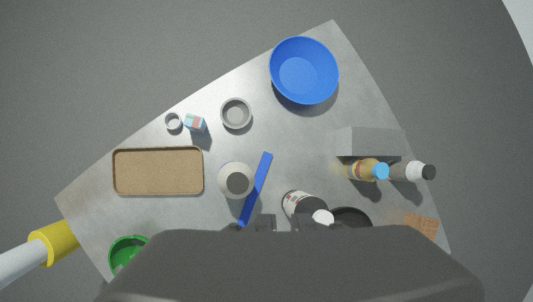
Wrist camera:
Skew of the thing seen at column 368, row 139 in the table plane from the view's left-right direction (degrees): 0 deg
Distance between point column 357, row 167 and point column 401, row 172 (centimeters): 10.8 cm
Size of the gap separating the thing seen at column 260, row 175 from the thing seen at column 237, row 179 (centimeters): 1.1 cm
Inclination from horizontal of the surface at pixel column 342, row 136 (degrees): 90 deg
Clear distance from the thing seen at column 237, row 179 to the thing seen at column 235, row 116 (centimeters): 5.9 cm
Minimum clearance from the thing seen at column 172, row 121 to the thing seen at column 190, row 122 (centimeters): 1.6 cm
